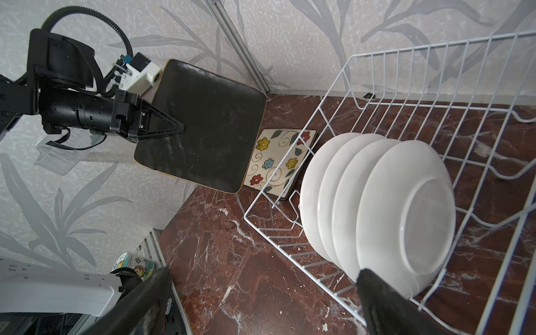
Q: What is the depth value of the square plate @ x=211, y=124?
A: 36.5 cm
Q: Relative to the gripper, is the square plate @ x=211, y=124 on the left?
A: yes
